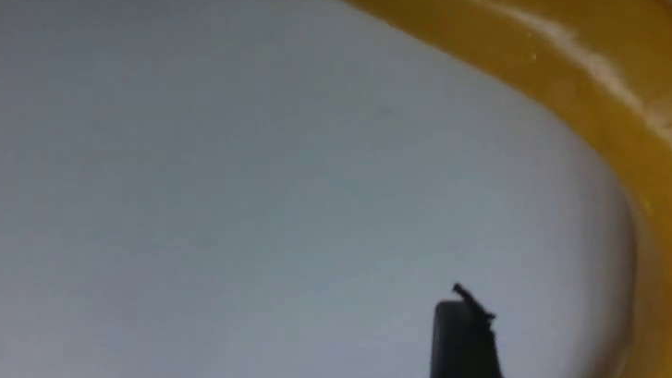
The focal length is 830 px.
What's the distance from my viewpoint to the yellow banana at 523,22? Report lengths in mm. 155 millimetres
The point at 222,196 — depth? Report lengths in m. 0.191 metres
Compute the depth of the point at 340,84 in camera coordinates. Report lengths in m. 0.187 metres
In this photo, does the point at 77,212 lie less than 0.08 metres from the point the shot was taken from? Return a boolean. false
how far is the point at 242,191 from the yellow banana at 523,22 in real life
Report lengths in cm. 7.4 centimetres
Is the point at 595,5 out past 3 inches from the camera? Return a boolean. true
